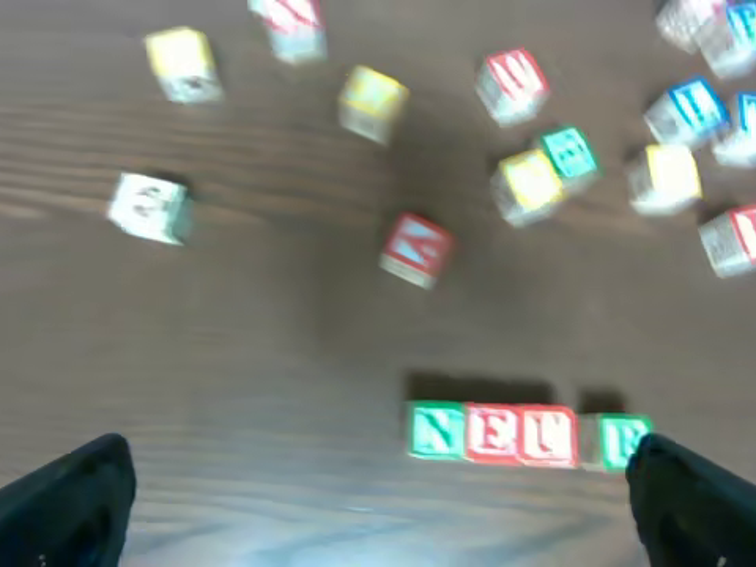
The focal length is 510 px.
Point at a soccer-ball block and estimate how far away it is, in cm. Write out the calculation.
Location: (178, 52)
Opposite edges: (157, 75), (211, 58)
Apparent span = sqrt((211 - 157)^2 + (75 - 58)^2) = 57 px
Actual span ≈ 3.6 cm
Distance from the camera = focal length * actual span / apparent span = 510 * 3.6 / 57 = 32.2 cm
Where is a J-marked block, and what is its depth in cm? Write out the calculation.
Location: (375, 95)
Opposite edges: (358, 132), (384, 74)
Apparent span = sqrt((384 - 358)^2 + (132 - 74)^2) = 64 px
Actual span ≈ 4.0 cm
Distance from the camera = focal length * actual span / apparent span = 510 * 4.0 / 64 = 31.9 cm
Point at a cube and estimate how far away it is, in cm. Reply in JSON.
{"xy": [742, 235], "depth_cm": 31.4}
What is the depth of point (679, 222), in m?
0.347
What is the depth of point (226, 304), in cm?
31.6
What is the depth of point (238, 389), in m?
0.304
